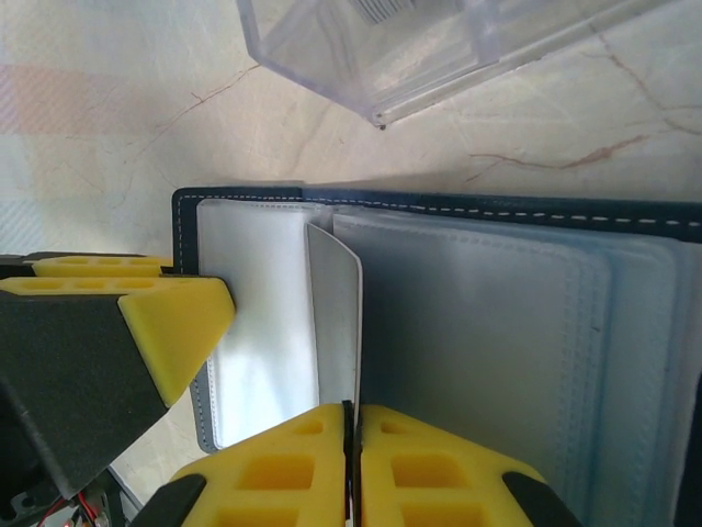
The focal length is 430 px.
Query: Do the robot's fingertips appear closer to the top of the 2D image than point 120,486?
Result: Yes.
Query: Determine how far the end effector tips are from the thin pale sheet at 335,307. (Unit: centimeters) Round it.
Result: The thin pale sheet at 335,307 is 3cm away.
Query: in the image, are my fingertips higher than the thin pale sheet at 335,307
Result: No.
